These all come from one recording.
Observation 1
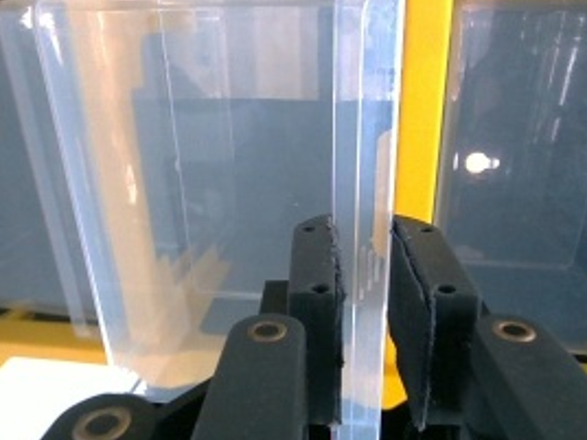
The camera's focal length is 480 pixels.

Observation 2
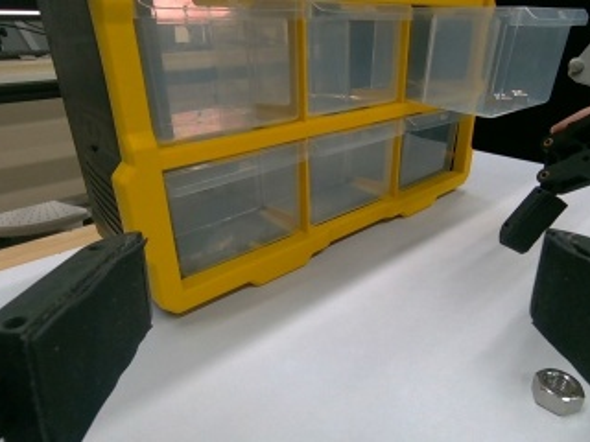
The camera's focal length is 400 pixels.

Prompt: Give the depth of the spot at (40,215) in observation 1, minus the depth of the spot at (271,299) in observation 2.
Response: -12.7 centimeters

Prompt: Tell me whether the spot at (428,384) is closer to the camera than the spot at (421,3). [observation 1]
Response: yes

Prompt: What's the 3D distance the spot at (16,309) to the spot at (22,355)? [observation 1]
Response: 2.0 centimeters

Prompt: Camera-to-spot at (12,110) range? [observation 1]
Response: 16.3 centimeters

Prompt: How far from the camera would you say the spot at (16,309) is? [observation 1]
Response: 19.6 centimeters

